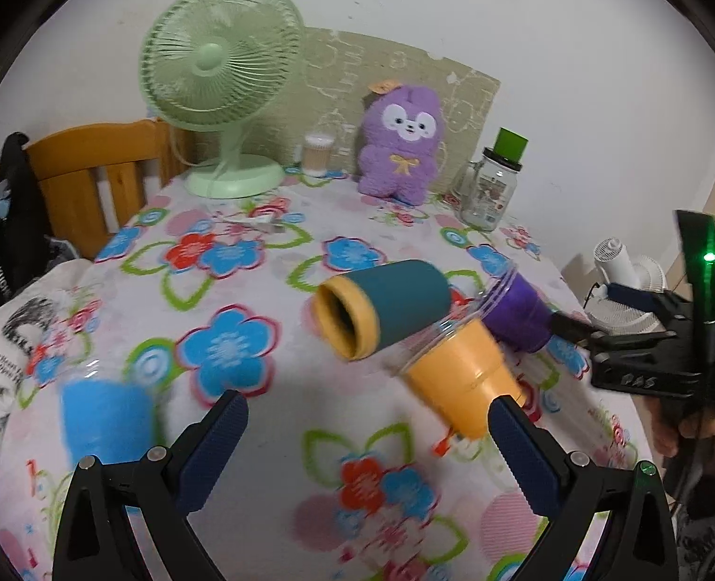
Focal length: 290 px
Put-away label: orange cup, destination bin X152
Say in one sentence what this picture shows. The picture shows a gripper's view of a flower-patterned table with colorful cups scattered on it and a fan and a plush toy behind them.
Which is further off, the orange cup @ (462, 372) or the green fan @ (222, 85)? green fan
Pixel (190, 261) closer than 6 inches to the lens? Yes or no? no
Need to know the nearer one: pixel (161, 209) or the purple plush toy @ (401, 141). pixel (161, 209)
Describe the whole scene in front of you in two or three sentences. A table covered with a bright floral cloth holds several colored cups, some of them lying on their sides. Toward the back are a pale green fan, a purple plush toy and a clear jar with a green lid. A wooden chair stands at the left, and part of another black gripper reaches in from the right.
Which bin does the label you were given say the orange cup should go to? The orange cup should go to bin X152.
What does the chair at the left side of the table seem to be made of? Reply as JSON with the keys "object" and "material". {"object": "chair", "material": "wood"}
